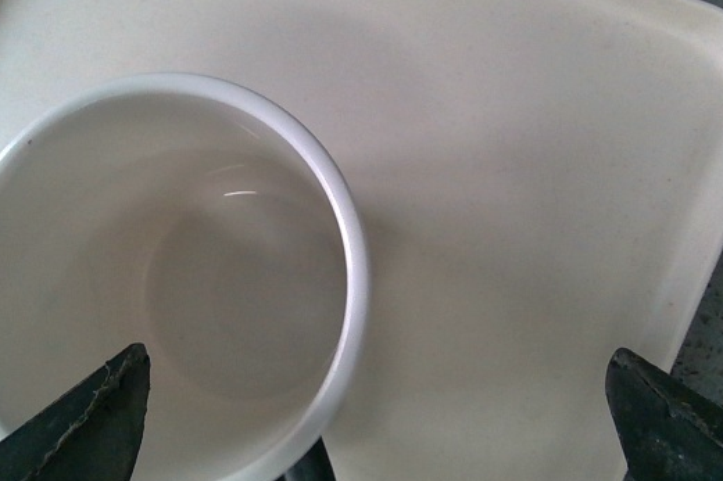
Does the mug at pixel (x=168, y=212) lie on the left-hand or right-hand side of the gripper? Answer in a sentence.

For alignment with the mug, the direction of travel is left.

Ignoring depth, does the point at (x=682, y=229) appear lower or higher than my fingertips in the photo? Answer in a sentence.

The point at (x=682, y=229) is higher in the photo.

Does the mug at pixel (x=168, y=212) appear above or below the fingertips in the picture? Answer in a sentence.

The mug at pixel (x=168, y=212) appears above the fingertips in the picture.

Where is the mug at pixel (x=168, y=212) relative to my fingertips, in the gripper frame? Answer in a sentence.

Measured from the fingertips in gripper coordinates, the mug at pixel (x=168, y=212) lies 6.8 cm to the left, 2.3 cm down and 10.3 cm forward.

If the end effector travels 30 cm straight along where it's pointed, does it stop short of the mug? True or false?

False.

